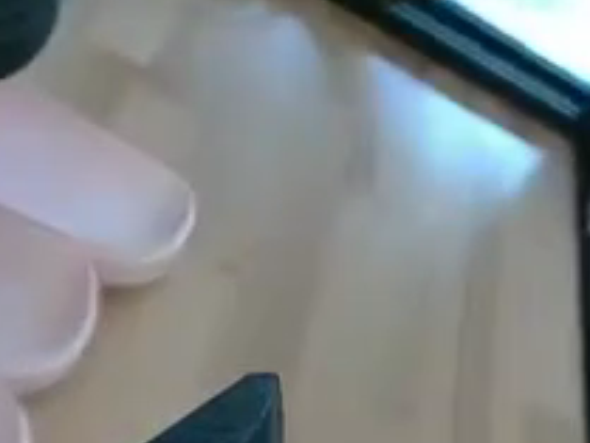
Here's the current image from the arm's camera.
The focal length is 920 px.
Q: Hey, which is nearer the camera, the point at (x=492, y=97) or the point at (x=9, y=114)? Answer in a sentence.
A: That's the point at (x=9, y=114).
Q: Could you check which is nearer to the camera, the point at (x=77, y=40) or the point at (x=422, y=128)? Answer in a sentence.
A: The point at (x=77, y=40) is the nearer one.
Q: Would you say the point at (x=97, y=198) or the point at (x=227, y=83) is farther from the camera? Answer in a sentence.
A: The point at (x=227, y=83), it's more distant.
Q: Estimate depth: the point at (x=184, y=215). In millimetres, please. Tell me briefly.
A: Around 480 millimetres.
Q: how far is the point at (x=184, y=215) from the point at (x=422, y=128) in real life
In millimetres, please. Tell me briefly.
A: Roughly 255 millimetres.
